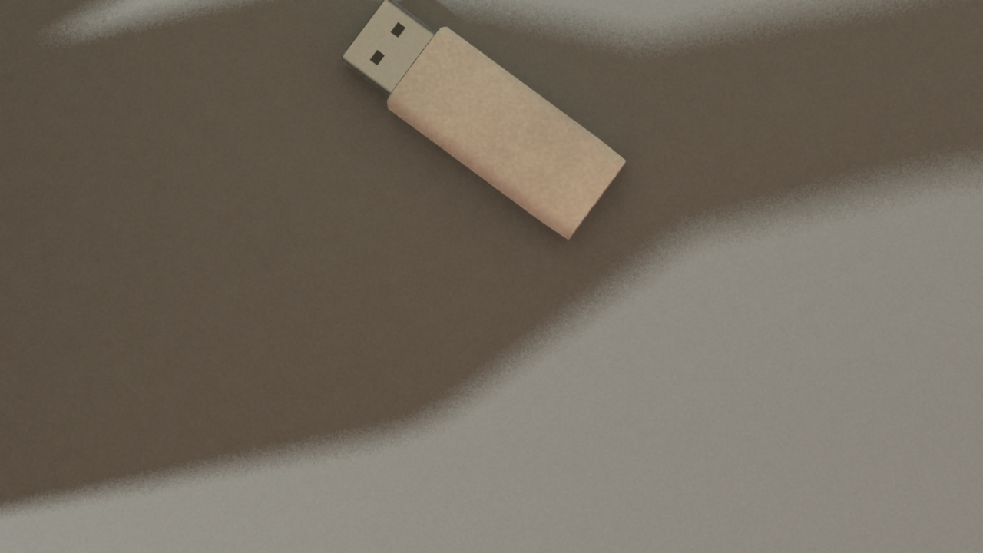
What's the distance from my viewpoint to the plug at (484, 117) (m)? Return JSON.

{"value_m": 0.501}

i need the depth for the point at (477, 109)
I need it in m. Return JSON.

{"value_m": 0.501}

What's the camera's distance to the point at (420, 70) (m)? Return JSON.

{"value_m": 0.501}

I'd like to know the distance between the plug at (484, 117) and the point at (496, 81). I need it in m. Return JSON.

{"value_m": 0.007}

